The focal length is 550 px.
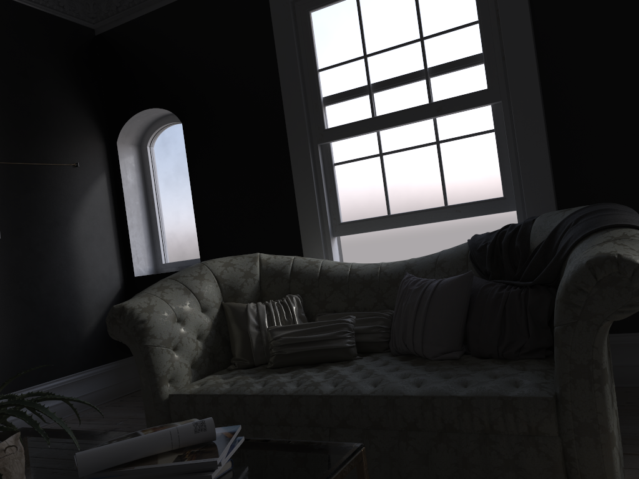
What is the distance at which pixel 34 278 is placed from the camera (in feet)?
14.8

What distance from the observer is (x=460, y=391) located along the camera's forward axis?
231cm

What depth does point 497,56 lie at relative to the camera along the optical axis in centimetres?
359

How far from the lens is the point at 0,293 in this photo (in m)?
4.26

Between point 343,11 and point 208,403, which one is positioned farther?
point 343,11

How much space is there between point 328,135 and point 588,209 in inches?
82.9

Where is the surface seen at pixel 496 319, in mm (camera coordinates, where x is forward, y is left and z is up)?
(2714, -868, -339)

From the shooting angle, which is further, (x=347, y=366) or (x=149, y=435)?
(x=347, y=366)

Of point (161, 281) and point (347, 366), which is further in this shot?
point (161, 281)

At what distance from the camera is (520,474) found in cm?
215

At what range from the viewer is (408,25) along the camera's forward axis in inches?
153

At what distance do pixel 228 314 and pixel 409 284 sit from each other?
1.18 meters

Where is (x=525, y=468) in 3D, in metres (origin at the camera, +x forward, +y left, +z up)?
(2.14, -0.80, -0.84)

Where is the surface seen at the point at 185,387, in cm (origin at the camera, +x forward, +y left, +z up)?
(309, 75, -76)

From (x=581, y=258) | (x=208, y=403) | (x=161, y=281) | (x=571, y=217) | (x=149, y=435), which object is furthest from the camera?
(x=161, y=281)

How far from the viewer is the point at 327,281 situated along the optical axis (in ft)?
11.9

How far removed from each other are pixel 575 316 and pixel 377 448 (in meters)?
1.01

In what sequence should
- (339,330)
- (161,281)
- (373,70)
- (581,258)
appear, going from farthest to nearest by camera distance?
(373,70)
(161,281)
(339,330)
(581,258)

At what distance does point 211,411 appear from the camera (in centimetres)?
289

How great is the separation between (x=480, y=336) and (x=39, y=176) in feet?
12.6

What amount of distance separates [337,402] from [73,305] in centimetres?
318

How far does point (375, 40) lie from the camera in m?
3.99

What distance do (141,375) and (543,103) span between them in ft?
9.82
